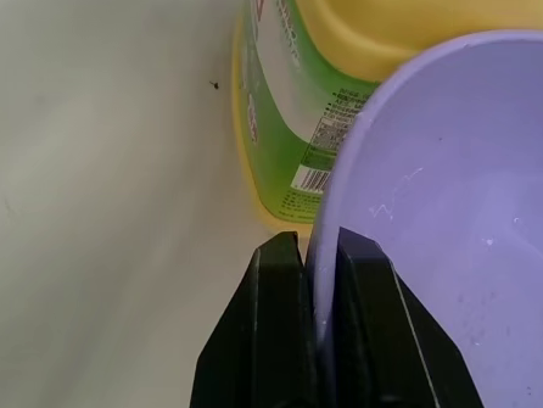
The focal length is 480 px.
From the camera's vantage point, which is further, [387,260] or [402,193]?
[402,193]

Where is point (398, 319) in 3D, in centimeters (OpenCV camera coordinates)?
(1.8, 1.6, 6.6)

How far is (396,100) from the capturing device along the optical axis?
0.092m

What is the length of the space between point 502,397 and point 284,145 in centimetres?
9.6

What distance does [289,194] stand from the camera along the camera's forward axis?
0.177 metres

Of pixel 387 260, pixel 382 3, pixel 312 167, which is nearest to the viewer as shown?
pixel 387 260

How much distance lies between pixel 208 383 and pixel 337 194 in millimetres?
34

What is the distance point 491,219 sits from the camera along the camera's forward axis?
0.135 metres

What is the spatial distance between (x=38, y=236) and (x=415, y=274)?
0.154m

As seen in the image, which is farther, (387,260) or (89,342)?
(89,342)

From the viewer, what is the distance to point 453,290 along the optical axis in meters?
0.128

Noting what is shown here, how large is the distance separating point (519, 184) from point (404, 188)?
3.9 centimetres

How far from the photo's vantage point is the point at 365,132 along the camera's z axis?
0.082 m

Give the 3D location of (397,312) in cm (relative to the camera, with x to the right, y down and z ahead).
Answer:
(1.8, 1.5, 6.7)

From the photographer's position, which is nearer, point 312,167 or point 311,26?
point 311,26

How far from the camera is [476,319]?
0.415 feet

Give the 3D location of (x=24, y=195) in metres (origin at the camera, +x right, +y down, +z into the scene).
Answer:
(-0.105, -0.004, 0.208)

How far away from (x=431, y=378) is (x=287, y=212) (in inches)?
5.07

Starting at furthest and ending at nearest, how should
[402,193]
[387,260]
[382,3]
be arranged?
[402,193] → [382,3] → [387,260]

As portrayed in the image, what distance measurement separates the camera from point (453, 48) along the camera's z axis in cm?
9.8

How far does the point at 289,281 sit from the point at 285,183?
103 mm

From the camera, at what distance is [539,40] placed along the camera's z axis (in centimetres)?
10.2

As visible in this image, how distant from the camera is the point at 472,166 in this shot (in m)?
0.129
